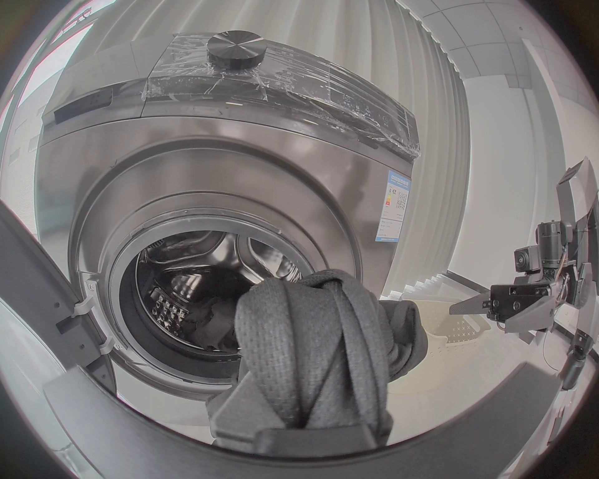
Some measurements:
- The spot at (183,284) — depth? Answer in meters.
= 0.433
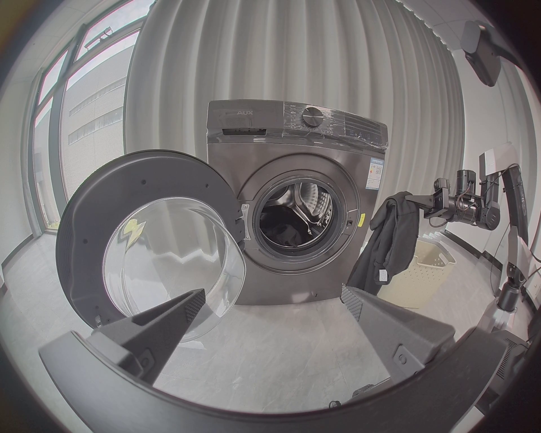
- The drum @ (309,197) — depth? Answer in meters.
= 0.766
